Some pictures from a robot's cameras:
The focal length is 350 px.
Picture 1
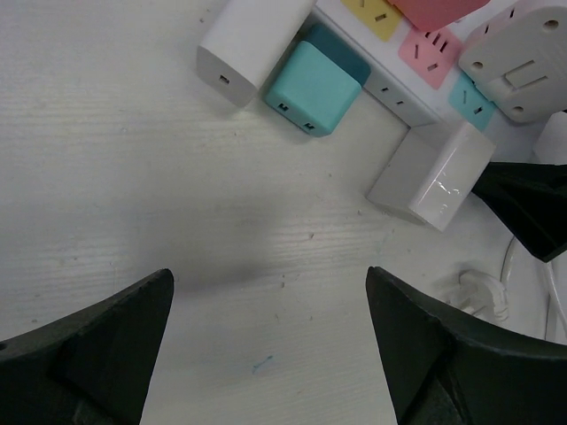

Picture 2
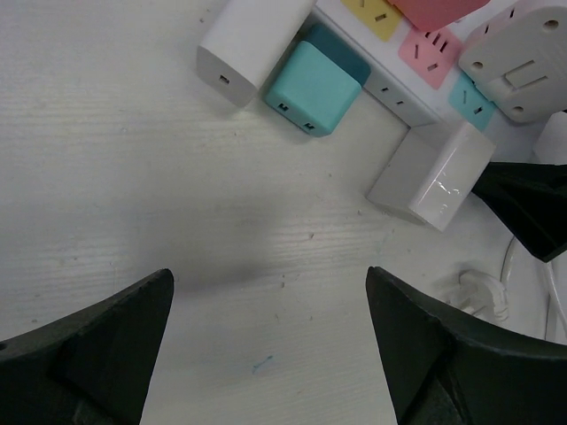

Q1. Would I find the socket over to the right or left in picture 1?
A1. right

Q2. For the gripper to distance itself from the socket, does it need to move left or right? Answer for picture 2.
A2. left

